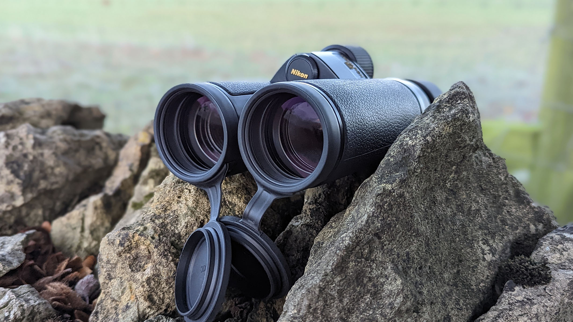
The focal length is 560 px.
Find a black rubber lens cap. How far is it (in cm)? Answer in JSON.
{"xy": [256, 262], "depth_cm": 27.3}
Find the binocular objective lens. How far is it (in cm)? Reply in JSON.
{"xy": [297, 136], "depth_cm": 27.2}
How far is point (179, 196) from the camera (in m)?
0.303
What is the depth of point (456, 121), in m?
0.253
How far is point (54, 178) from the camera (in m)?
0.398
